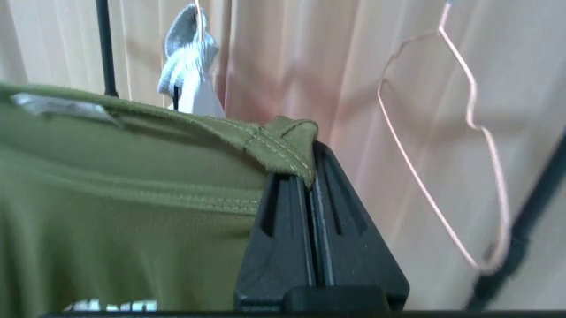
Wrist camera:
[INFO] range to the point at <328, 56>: 54.2 cm
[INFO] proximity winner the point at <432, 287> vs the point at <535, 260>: the point at <535, 260>
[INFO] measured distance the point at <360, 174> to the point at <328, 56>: 24.7 cm
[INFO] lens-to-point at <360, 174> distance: 60.8 cm
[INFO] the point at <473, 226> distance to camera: 55.5 cm
